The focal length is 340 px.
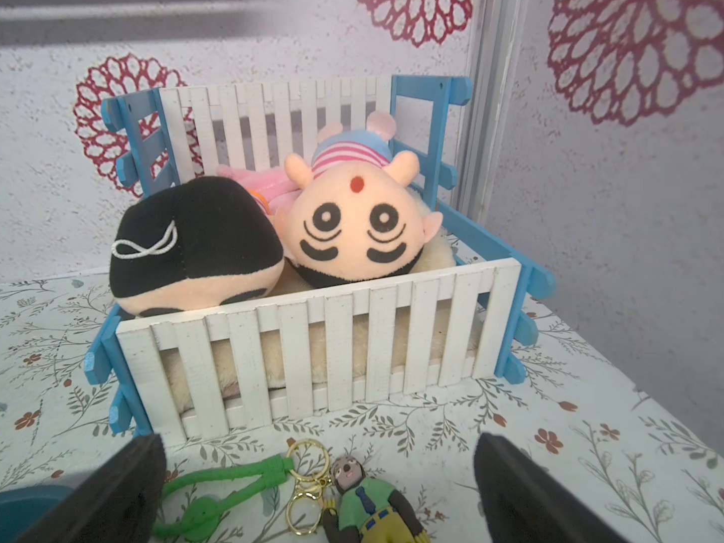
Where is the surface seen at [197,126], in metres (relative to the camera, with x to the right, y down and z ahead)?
(-0.193, -0.159, 0.368)

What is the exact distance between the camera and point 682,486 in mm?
240

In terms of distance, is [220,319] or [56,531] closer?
[56,531]

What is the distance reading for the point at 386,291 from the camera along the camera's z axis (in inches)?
9.02

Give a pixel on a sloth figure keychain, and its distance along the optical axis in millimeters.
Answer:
(372, 512), 191 millimeters

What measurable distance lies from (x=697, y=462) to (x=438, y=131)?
0.965 feet

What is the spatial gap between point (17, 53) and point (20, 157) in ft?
0.393

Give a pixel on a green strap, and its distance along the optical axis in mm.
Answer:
(227, 491), 211 mm

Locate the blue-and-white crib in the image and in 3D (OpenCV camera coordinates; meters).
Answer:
[311, 345], at (-0.037, 0.048, 0.234)

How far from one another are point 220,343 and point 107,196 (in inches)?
15.26

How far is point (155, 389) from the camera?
205mm

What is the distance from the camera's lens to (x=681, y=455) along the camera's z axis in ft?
0.846

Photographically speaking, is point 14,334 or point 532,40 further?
point 532,40

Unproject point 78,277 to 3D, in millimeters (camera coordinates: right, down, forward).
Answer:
(-397, 8, 423)

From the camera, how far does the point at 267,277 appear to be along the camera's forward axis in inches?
8.33

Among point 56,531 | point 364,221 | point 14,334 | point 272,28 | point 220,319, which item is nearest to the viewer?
point 56,531

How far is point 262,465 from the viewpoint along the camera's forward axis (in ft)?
0.726

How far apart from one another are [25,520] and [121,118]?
243mm

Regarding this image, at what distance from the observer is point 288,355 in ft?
0.745

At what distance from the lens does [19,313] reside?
1.154 ft
